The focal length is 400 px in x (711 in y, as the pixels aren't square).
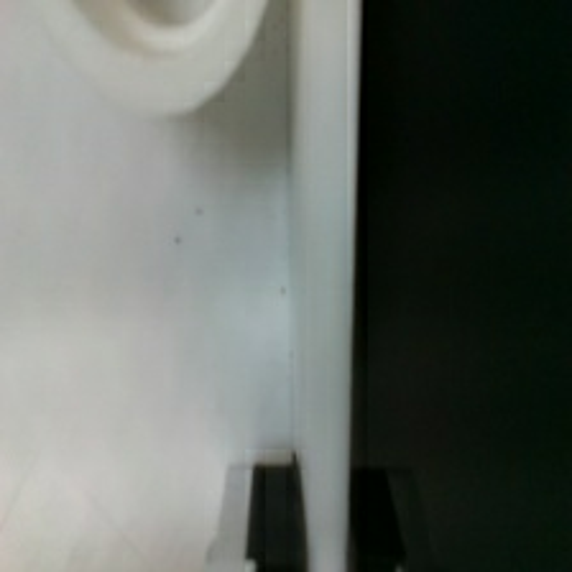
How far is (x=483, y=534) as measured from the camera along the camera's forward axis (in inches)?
4.63

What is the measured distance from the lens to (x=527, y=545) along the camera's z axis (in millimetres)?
120

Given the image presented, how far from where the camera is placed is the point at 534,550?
12.1cm

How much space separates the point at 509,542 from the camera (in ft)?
0.39
